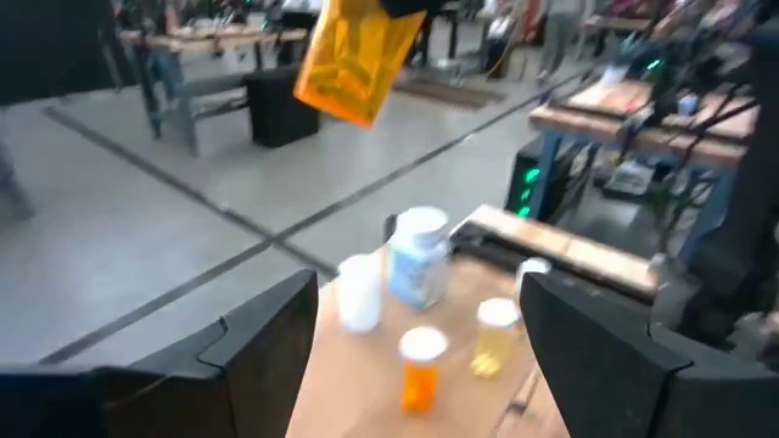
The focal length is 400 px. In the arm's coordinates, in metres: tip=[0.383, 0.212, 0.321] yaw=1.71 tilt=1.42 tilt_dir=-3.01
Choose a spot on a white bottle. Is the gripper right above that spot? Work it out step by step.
White bottle: pixel (418, 242)
Where the gripper would land: below the picture
Error right in the picture ≈ 0.017 m
Error up in the picture ≈ 0.205 m
Picture right, in the arm's axes = (cos(yaw), sin(yaw)) = (cos(1.71), sin(1.71)) = (-0.139, 0.990)
Picture up, in the arm's axes = (-sin(yaw), cos(yaw)) = (-0.990, -0.139)
Move = error right · picture right + error up · picture up = 0.017 · (-0.139, 0.990) + 0.205 · (-0.990, -0.139) = (-0.205, -0.012) m
Goal = tip + move = (0.383, 0.212) + (-0.205, -0.012) = (0.178, 0.200) m
Distance to move = √((-0.205)² + (-0.012)²) = 0.205 m
Lined up (within 0.02 m)? 0.205 ≥ 0.02, so no
